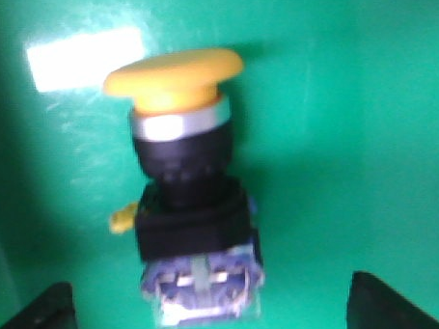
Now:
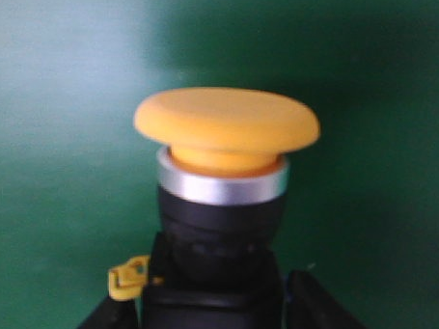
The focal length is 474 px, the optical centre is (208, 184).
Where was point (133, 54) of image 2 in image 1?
out of view
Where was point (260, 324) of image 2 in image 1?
moved
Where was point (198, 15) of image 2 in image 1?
out of view
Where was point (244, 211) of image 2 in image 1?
moved
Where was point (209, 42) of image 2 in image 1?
out of view
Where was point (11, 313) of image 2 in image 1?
out of view
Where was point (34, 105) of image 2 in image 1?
out of view
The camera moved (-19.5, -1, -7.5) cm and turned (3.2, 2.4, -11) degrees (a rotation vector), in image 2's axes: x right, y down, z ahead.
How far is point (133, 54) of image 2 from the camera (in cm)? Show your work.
In image 1: out of view, so can't triangulate
Depth ≈ 15.6 cm
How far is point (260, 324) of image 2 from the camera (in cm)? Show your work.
In image 1: it moved, so can't triangulate
Depth ≈ 10.6 cm
